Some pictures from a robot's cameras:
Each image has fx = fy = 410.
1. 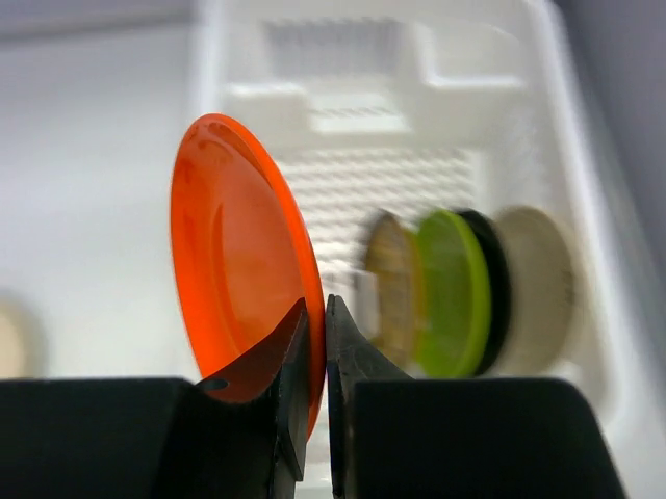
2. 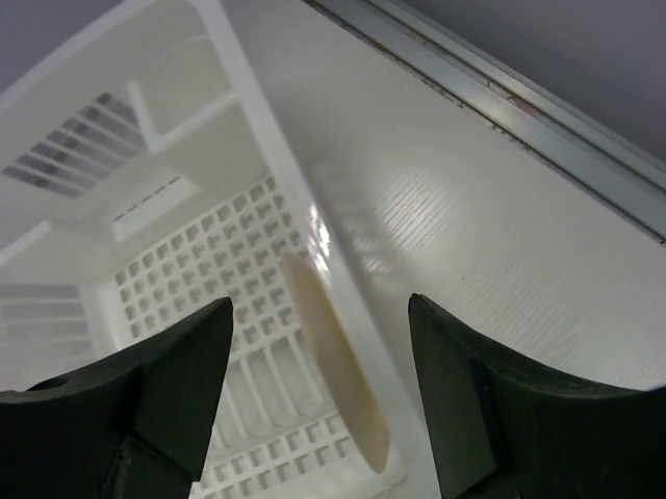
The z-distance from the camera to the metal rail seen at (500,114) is 34 cm.
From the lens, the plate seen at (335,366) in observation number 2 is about 22 cm away.
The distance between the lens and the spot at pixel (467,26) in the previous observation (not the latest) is 40 cm.
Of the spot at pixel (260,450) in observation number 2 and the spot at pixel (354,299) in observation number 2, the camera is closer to the spot at pixel (354,299) in observation number 2.
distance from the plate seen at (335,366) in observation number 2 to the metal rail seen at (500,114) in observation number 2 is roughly 26 cm
